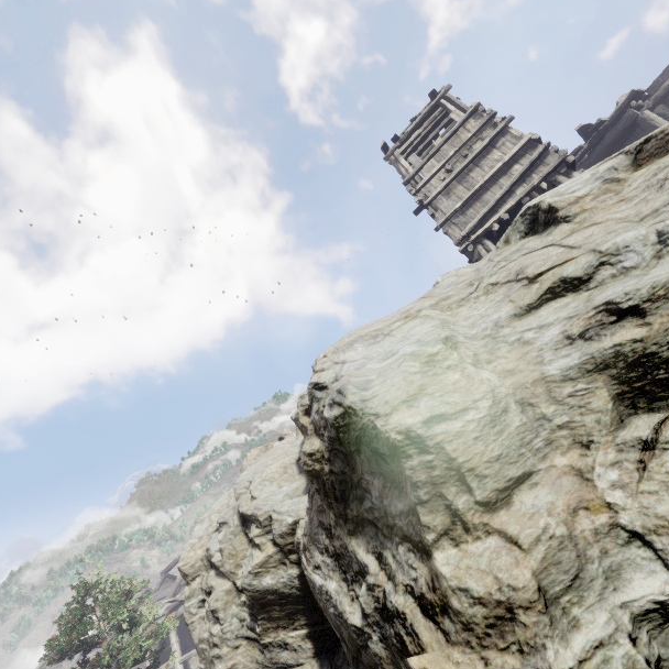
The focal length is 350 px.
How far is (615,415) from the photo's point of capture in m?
2.31

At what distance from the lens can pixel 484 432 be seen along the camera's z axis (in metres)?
2.21

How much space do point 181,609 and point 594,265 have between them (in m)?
27.0

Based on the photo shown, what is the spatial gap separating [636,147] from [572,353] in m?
2.80

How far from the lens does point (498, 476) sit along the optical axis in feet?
7.07

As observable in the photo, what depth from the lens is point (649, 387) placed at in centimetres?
222

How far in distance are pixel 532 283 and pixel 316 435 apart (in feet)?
8.13

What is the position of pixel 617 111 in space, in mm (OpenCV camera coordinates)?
(10833, -8496, 13852)

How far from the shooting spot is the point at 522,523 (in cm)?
201

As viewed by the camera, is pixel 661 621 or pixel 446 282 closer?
pixel 661 621

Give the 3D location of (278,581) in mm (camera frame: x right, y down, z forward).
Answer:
(-905, 4035, 5641)

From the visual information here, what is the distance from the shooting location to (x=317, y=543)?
3.84 metres

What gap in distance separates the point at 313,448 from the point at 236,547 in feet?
16.2

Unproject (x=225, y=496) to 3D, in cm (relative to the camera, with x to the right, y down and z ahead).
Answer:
(-304, 452, 962)

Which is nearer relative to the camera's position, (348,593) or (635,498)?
(635,498)

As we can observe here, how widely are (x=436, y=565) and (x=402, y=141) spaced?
15085 mm

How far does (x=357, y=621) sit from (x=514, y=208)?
11810mm

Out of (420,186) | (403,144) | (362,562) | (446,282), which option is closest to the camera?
(362,562)

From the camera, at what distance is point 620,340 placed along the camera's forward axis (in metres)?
2.30

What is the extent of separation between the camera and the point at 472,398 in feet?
7.83

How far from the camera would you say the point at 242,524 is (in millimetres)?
7114

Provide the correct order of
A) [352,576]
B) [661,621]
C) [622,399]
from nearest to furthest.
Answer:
1. [661,621]
2. [622,399]
3. [352,576]
